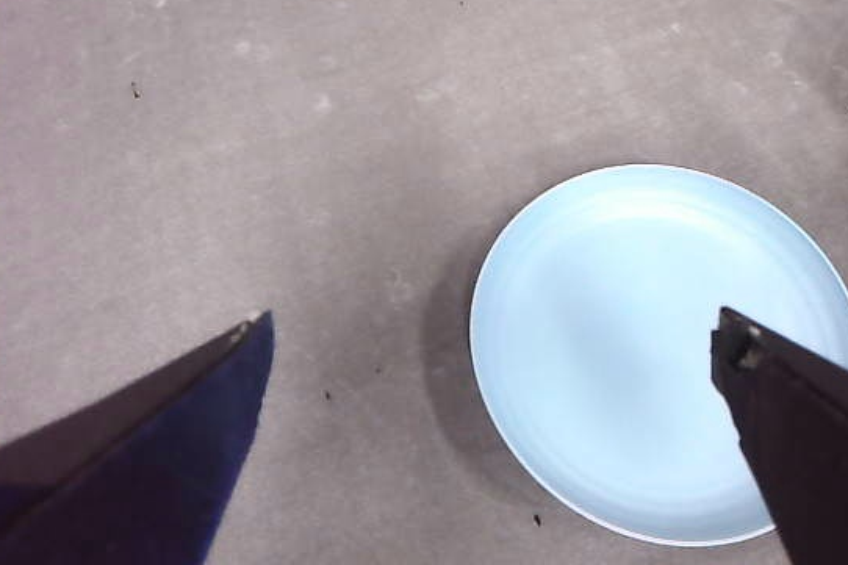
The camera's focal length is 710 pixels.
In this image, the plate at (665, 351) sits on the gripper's right.
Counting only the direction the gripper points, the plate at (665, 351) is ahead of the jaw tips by 21.4 cm.
